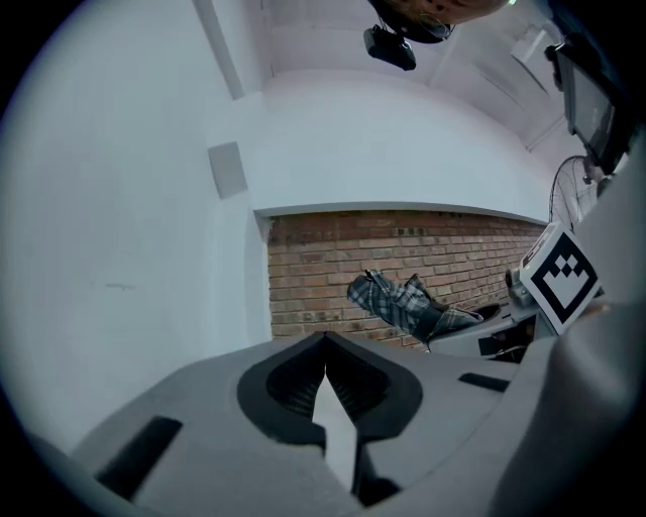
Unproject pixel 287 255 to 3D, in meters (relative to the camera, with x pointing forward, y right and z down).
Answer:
(0.768, -0.188, -0.004)

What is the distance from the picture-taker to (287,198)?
0.654m

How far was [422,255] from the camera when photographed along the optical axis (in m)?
0.766

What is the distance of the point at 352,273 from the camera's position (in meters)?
0.751

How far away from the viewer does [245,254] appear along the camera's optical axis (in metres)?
0.575

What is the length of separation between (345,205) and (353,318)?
1.802 feet

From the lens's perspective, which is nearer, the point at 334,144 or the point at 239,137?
the point at 239,137

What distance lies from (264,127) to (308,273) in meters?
0.923

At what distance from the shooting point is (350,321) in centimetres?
70.6

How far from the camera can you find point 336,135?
2.380 feet

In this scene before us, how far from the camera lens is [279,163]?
0.685m

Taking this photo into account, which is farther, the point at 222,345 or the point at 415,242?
the point at 415,242

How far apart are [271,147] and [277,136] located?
0.097m

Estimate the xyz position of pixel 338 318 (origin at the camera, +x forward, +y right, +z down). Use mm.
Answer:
(709, 73, 303)

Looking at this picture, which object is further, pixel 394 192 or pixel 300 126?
pixel 300 126

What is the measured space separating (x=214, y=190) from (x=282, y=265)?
478 mm

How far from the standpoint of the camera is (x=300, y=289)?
737 mm

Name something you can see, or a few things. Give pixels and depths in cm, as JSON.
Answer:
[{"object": "umbrella", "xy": [400, 302], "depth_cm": 17.3}]
